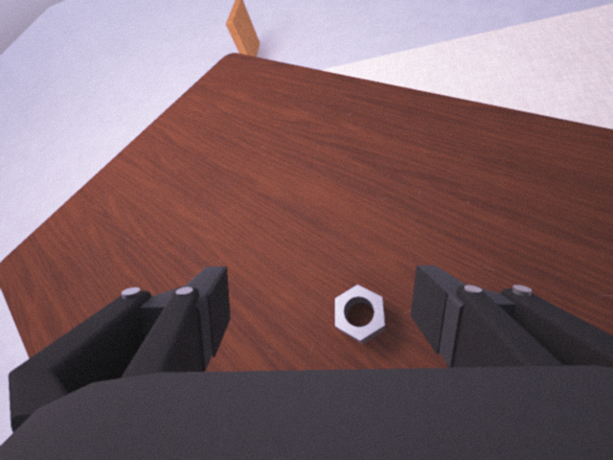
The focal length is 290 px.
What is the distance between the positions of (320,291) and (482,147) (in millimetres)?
186

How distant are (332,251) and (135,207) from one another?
24.8 centimetres

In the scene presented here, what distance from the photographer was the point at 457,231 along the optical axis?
0.714 ft

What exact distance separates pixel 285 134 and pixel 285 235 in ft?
0.432

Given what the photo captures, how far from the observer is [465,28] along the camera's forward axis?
137.3 cm

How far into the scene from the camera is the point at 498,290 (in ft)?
0.625

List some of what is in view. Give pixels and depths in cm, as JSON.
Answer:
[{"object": "nut", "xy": [349, 303], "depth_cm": 20.3}]

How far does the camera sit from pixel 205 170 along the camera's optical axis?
33.5 centimetres

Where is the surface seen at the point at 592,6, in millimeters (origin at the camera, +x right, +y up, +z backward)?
(1212, 948, -1215)

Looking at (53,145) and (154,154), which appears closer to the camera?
(154,154)

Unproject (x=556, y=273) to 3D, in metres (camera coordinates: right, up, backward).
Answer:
(0.162, -0.028, -0.186)

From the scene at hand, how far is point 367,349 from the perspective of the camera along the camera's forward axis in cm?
19.6

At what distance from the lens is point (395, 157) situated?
268mm

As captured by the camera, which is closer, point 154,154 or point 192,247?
point 192,247

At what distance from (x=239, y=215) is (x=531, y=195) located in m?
0.246

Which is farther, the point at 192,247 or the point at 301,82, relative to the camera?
the point at 301,82

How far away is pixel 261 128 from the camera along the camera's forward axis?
13.51 inches

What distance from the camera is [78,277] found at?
0.308 metres
